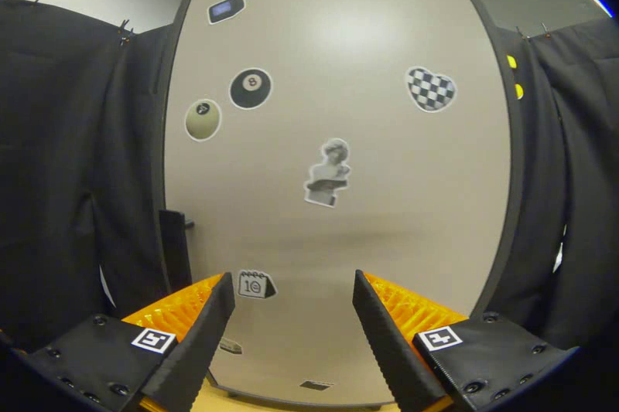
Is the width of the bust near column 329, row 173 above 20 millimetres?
Yep.
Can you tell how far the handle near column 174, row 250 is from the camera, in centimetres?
21.3 centimetres.
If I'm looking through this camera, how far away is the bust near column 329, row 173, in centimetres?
21.4 centimetres.
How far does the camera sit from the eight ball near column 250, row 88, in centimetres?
22.9 centimetres.
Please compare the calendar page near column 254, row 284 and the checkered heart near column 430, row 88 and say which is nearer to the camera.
The checkered heart.
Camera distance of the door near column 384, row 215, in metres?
0.205 metres.
